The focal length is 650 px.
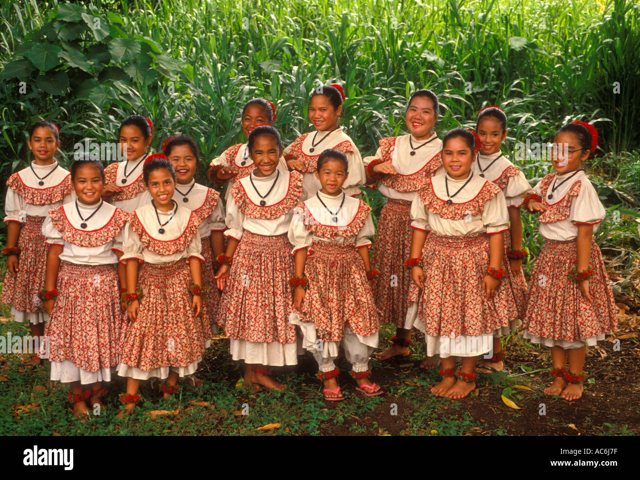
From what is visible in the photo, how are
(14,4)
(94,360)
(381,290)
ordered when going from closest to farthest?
(94,360) < (381,290) < (14,4)

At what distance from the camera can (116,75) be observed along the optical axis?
633cm

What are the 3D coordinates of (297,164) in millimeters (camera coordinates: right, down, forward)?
(-149, -495, 4281)

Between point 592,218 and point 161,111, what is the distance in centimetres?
372

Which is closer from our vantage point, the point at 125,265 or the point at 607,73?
the point at 125,265

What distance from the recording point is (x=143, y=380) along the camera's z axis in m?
4.14

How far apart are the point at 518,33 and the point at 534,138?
158 cm

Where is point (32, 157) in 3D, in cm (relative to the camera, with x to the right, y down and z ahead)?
(-288, -83, 655)

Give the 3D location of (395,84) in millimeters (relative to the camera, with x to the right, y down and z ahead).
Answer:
(777, -1597, 6699)

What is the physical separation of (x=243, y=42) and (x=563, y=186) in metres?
4.75

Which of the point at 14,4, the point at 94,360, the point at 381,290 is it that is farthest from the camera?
the point at 14,4

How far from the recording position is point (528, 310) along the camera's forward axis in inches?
160

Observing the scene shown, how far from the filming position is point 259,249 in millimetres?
4031

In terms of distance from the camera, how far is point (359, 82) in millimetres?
6867

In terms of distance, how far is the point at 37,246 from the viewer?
4.30 metres

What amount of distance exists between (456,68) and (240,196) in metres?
3.98

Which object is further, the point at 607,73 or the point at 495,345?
the point at 607,73

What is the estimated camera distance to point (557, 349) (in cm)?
409

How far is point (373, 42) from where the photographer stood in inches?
284

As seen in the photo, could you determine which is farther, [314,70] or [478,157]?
[314,70]

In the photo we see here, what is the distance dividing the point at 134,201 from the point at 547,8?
6.38 meters

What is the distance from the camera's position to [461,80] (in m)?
7.04

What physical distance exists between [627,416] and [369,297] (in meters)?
1.68
